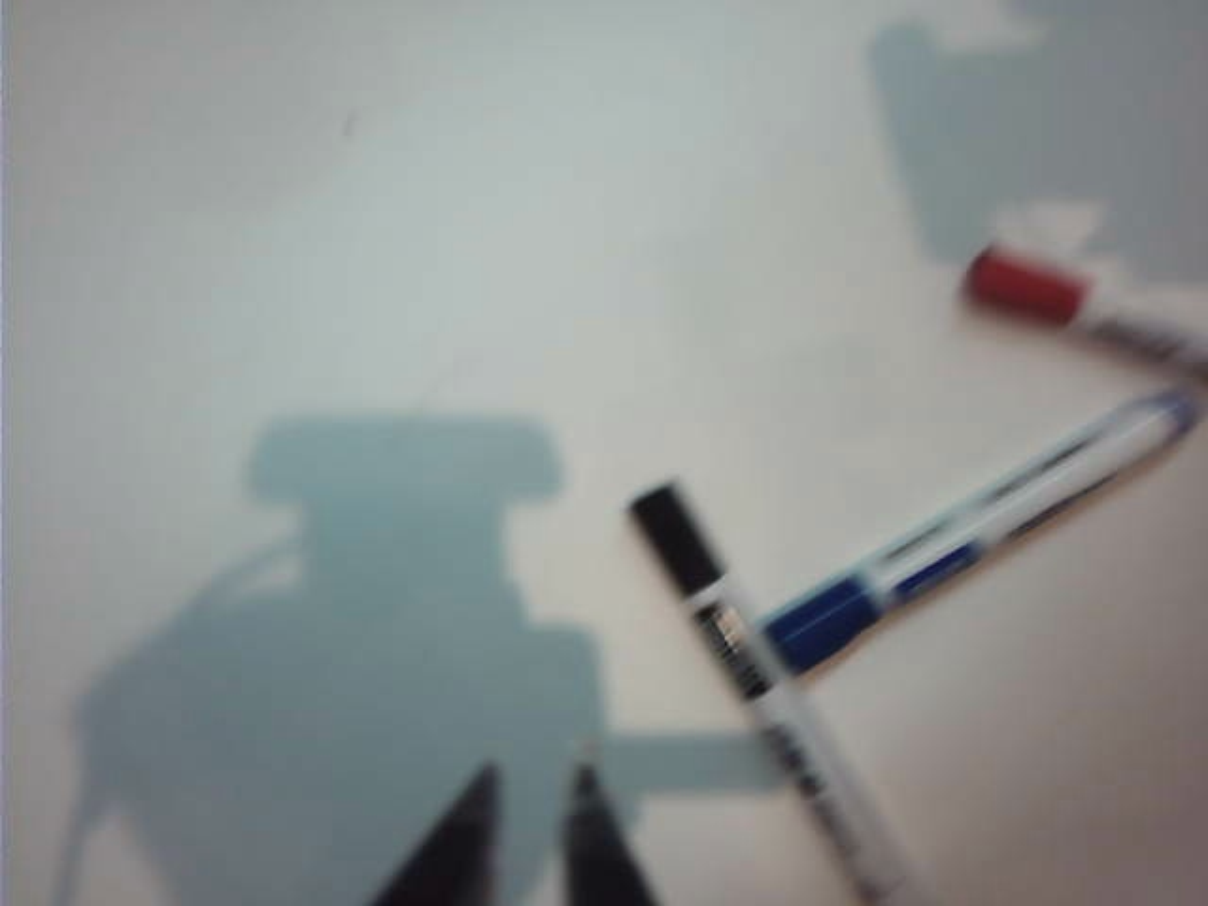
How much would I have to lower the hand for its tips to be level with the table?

Approximately 15.4 cm.

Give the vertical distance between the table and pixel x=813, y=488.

Approximately 0.0 cm.

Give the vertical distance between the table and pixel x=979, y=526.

Approximately 1.5 cm.

